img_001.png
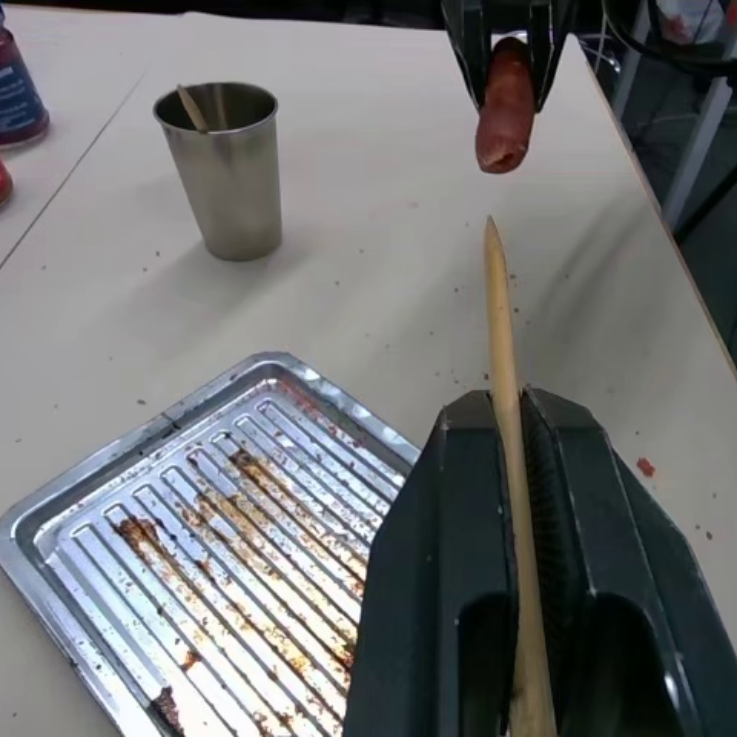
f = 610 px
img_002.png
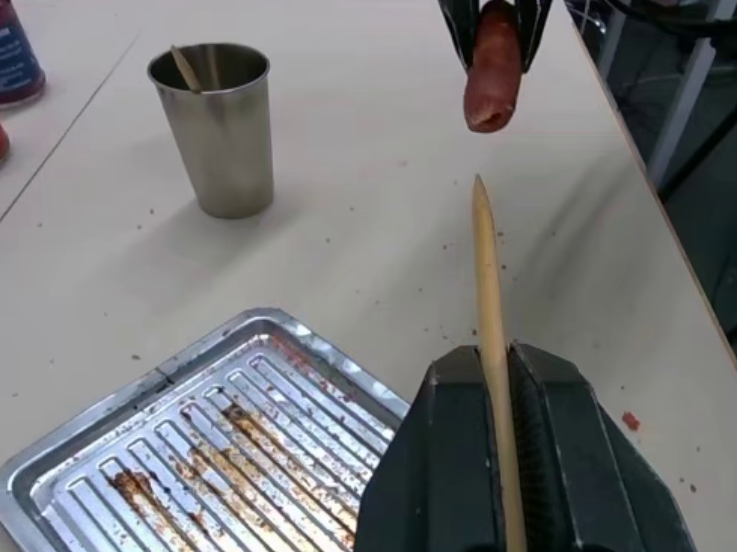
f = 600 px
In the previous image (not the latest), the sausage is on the right.
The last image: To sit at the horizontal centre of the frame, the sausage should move left.
